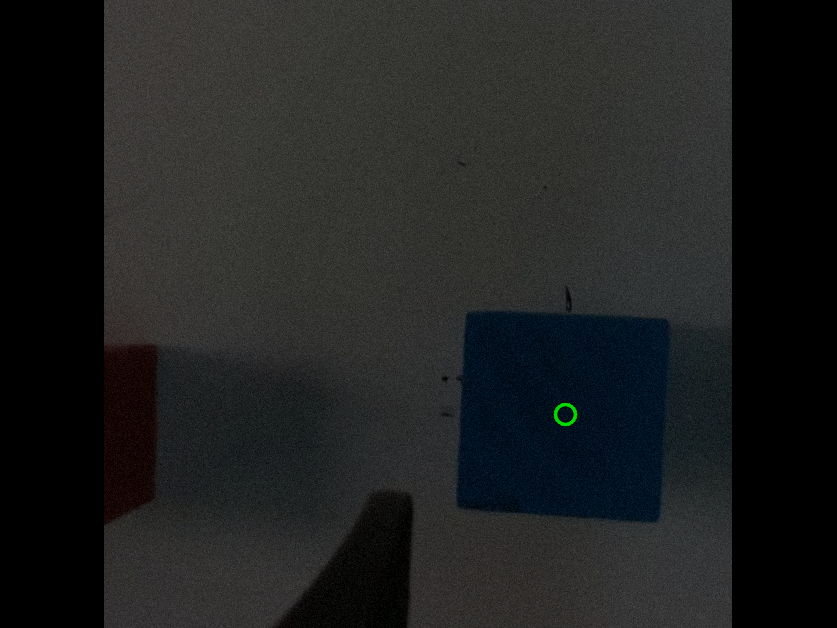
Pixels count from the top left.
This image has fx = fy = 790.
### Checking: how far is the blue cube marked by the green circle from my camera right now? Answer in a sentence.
Along the camera's viewing axis, the blue cube marked by the green circle is 190 mm out.

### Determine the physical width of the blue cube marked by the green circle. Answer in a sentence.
A grasp on the blue cube marked by the green circle requires a jaw opening of about 48 mm.

